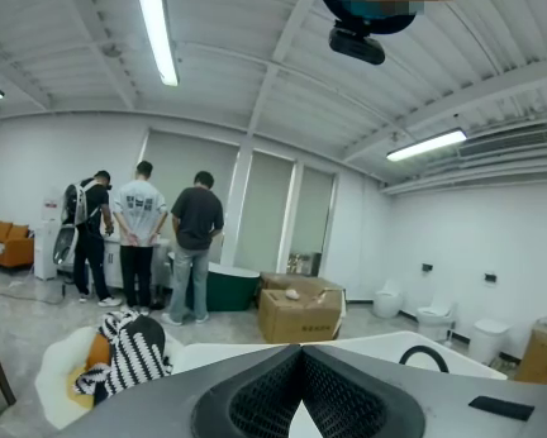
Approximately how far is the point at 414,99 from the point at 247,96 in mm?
1992

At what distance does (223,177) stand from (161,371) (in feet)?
9.087

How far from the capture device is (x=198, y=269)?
76.04 inches

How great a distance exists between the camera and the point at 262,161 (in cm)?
324.2

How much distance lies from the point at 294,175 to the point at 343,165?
1.053 metres

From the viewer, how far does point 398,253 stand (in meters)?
3.306

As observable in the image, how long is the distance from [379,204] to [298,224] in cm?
186.1

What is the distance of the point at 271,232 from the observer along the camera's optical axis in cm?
317.0

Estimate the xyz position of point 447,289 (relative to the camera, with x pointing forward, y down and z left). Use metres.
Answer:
(2.144, 1.011, -2.721)

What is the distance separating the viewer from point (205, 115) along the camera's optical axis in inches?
106.84

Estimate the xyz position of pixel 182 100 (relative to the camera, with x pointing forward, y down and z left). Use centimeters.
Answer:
(253.5, -173.8, 131.7)

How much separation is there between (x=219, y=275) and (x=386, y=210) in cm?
354.5

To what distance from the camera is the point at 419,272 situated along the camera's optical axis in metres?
2.724

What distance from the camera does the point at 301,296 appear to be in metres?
1.877

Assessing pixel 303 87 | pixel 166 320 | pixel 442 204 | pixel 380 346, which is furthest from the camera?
pixel 442 204

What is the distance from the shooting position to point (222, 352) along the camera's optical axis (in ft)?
2.192

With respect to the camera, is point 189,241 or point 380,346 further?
point 189,241

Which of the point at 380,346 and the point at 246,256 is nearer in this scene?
the point at 380,346

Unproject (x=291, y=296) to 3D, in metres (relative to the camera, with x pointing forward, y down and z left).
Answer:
(1.886, 0.818, -0.185)

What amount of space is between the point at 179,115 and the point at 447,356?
385.9 centimetres

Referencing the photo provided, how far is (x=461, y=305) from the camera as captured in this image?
1.838m

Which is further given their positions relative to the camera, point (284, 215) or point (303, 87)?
point (284, 215)

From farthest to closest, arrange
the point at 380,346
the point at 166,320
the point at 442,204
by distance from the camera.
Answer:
the point at 442,204 → the point at 166,320 → the point at 380,346
